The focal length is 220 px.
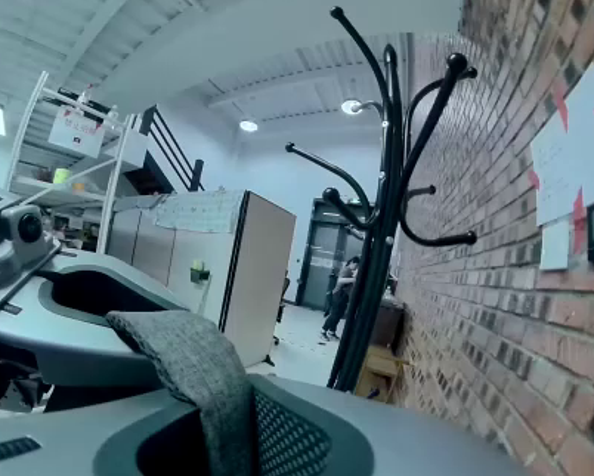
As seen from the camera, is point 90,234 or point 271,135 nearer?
point 90,234

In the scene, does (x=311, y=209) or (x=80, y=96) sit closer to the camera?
(x=80, y=96)

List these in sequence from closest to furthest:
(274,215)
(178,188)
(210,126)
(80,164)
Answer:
(80,164) → (274,215) → (178,188) → (210,126)

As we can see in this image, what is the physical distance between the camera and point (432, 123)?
24.5cm

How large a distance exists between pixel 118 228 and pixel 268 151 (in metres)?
4.379

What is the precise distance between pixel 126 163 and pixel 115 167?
2789 millimetres

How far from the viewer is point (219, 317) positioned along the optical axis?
1.775m

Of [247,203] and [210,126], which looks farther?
[210,126]

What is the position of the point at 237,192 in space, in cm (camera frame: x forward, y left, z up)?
(190.9, 51.6, 40.6)

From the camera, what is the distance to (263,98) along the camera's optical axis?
522.4cm

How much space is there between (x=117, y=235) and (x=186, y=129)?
310.1cm

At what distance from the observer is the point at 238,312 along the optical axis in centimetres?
191.7

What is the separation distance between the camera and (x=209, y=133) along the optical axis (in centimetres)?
513.3

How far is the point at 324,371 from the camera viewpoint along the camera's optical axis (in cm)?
243.4

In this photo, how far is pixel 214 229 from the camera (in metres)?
1.938

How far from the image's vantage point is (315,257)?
562.2cm

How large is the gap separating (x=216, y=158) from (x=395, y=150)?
19.317 feet

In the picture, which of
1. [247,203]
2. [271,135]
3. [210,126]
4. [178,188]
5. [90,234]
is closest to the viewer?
[247,203]

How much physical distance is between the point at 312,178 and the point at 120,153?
15.973 feet

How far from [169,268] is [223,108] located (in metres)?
5.142

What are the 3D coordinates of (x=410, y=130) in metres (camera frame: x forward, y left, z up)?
(0.361, -0.196, 0.182)

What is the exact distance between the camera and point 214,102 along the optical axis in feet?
16.932

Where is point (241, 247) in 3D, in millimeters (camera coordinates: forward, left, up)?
(1874, 473, -79)
